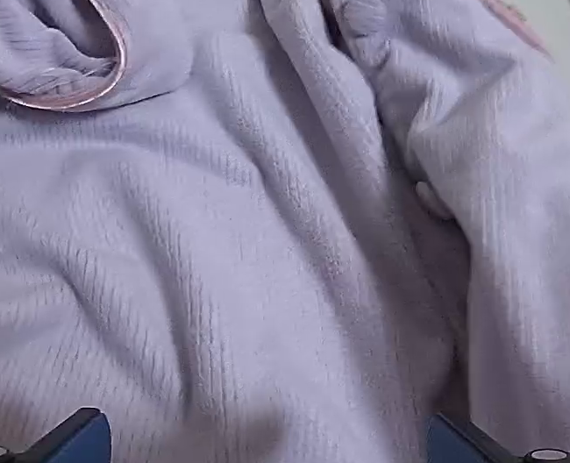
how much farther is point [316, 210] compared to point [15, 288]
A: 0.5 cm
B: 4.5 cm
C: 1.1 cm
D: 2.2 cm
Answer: B
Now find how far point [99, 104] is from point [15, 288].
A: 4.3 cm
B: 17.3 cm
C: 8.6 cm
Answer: C
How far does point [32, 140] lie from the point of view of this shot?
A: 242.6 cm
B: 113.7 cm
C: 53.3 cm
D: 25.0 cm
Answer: D
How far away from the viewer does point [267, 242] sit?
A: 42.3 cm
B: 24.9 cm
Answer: B
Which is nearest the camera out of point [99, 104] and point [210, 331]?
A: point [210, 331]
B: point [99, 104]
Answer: A
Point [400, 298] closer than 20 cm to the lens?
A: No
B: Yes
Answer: A
